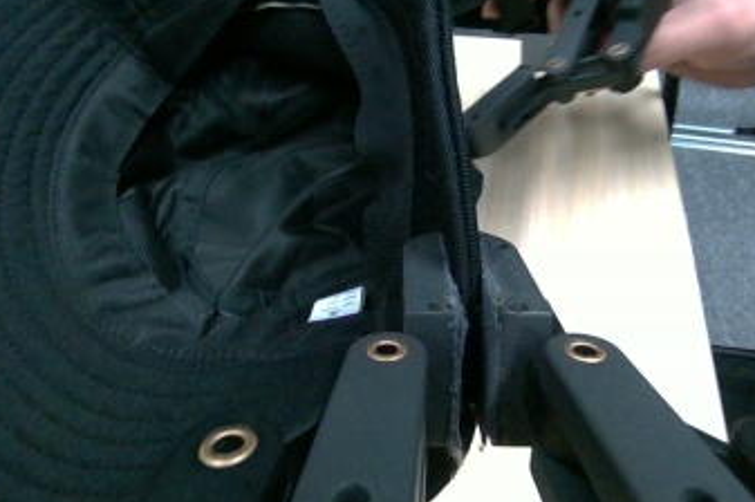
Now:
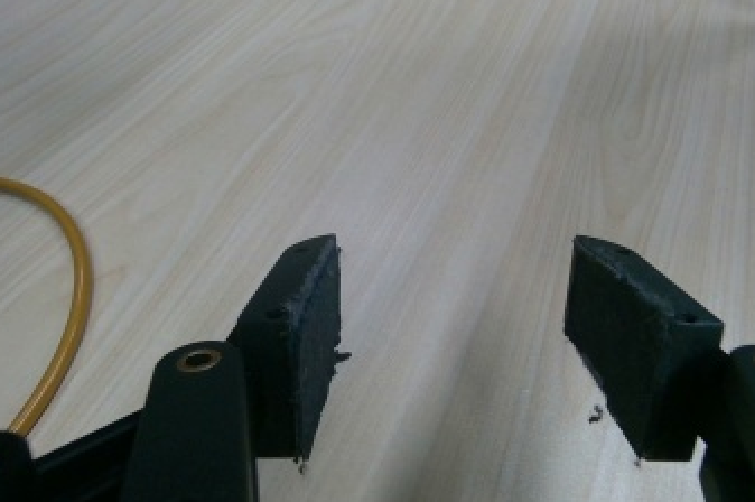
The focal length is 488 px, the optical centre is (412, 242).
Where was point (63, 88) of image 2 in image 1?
out of view
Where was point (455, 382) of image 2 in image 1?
out of view
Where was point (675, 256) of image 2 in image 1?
out of view
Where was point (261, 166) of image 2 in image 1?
out of view
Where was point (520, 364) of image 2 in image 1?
out of view
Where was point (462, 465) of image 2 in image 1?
out of view
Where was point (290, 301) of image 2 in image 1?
on the gripper
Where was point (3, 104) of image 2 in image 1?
out of view
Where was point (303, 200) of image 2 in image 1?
out of view
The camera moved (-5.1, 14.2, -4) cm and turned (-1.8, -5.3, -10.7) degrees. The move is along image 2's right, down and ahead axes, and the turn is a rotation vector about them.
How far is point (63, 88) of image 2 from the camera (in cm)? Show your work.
In image 1: out of view, so can't triangulate
Estimated depth ~ 24.7 cm
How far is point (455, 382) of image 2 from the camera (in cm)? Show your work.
In image 1: out of view, so can't triangulate
Estimated depth ~ 16.0 cm
